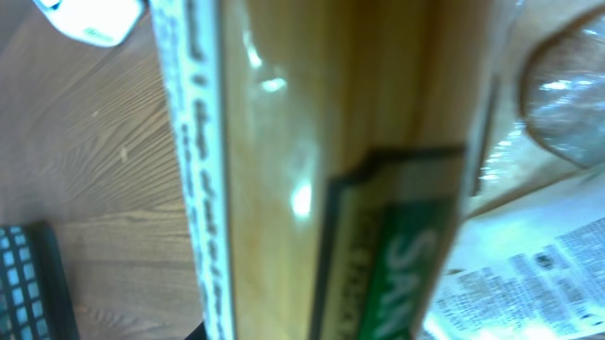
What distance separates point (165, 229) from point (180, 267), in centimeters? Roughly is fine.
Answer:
5 cm
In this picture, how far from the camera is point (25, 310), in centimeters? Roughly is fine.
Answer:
56 cm
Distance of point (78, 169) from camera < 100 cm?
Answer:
yes
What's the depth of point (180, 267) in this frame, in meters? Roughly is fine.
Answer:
0.39 m
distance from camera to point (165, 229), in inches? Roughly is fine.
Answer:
15 in
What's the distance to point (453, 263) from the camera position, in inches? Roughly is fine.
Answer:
7 in
